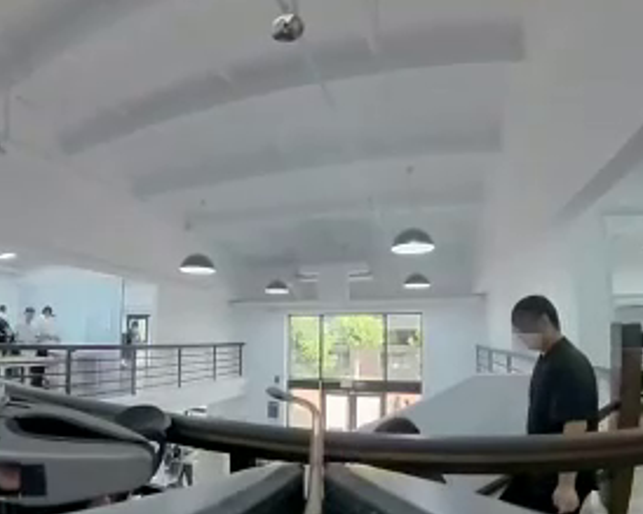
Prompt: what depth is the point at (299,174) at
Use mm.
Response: It's about 4616 mm away.

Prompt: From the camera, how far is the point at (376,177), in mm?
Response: Maybe 4680 mm.

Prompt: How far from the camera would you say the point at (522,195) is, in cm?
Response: Its depth is about 328.1 cm.

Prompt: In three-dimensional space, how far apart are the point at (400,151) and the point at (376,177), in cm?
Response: Somewhere around 55.6 cm.

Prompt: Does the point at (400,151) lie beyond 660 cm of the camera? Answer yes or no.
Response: no

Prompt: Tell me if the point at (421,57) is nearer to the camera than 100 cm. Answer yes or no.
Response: no

